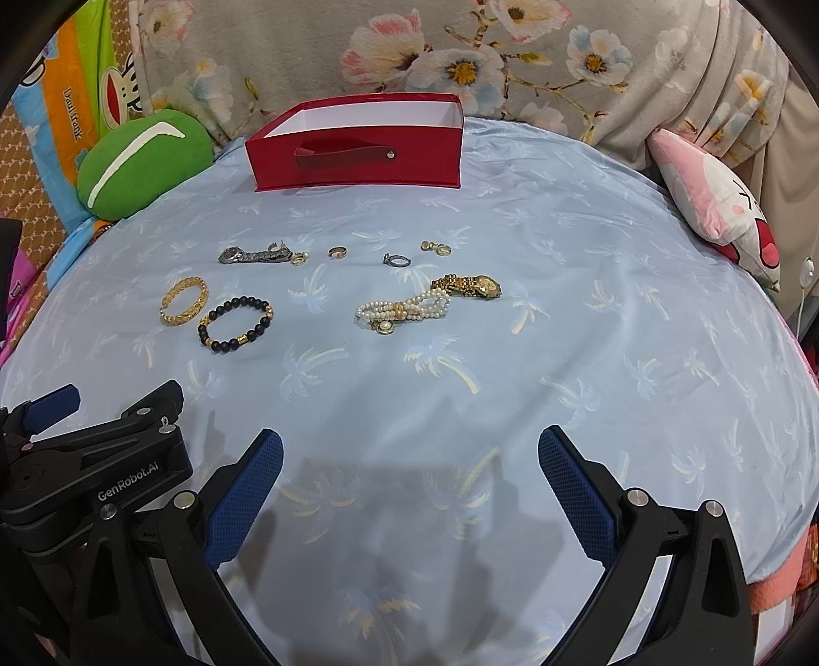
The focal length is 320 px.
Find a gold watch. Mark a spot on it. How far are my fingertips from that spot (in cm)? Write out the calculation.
Where the fingertips would meet: pixel (414, 432), depth ≈ 12.9 cm
Gold watch: pixel (469, 285), depth ≈ 25.6 cm
Ahead = object depth - fingertip depth = 25.6 - 12.9 = 12.7 cm
Right of the fingertips ≈ 4.6 cm
Down from the fingertips ≈ -8.5 cm
Straight-line distance = √(ahead² + right² + down²) = √(12.7² + 4.6² + (-8.5)²) = 16.0 cm
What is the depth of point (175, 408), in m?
0.121
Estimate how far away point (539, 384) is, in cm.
20.2
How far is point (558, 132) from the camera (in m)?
0.583
